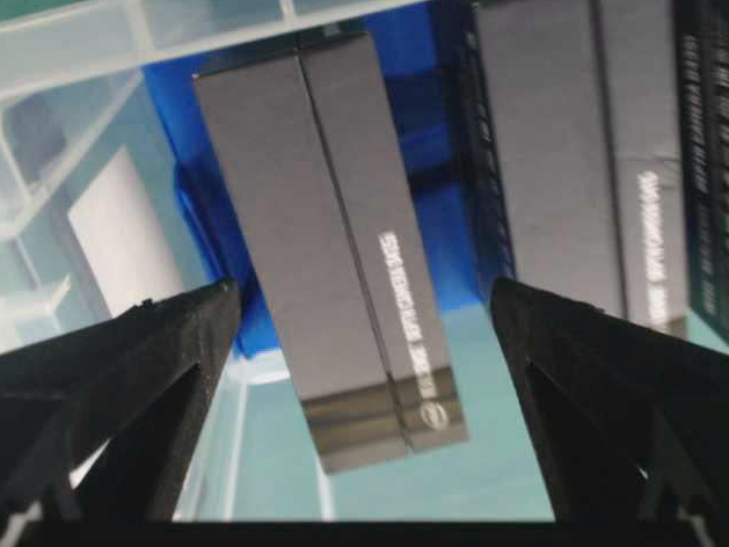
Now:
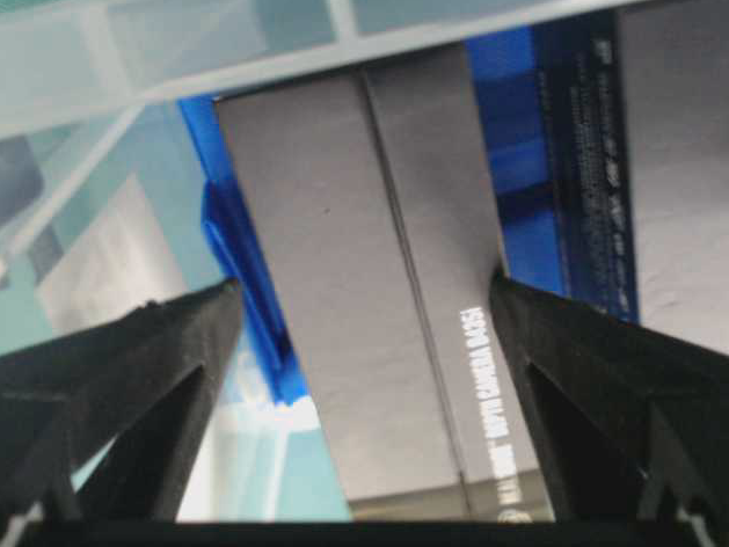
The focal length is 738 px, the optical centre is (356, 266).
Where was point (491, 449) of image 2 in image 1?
[410, 350]
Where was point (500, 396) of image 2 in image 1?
[414, 307]
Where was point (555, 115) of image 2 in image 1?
[452, 101]
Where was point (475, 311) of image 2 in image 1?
[391, 238]
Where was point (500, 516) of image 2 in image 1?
[421, 408]
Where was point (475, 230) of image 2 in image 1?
[387, 173]
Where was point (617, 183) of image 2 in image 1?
[488, 139]
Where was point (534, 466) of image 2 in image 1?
[444, 364]
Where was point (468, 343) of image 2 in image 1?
[388, 264]
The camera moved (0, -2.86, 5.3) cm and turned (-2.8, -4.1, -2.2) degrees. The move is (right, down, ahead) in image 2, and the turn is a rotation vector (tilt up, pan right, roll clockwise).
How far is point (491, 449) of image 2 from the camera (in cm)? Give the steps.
Match in image 1: (410, 350)
Lens distortion: small
With the camera's turn undone = (410, 350) rotated by (2.8, 4.1, 2.2) degrees = (461, 317)
Parallax in y = 317 - 449 = -132 px
Pixels from centre = 317 - 266 = 51 px
Depth = (focal length * move down - pixels from centre * move ahead) / parallax = (738 * (-2.86) - 51 * 5.3) / (-132) = (-2110.68 - 270.3) / (-132) = -2380.98 / (-132) = 18.0 cm
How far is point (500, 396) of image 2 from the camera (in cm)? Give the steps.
Match in image 1: (414, 307)
Lens distortion: small
With the camera's turn undone = (414, 307) rotated by (2.8, 4.1, 2.2) degrees = (466, 274)
Parallax in y = 274 - 396 = -122 px
Pixels from centre = 274 - 266 = 8 px
Depth = (focal length * move down - pixels from centre * move ahead) / parallax = (738 * (-2.86) - 8 * 5.3) / (-122) = (-2110.68 - 42.4) / (-122) = -2153.08 / (-122) = 17.6 cm
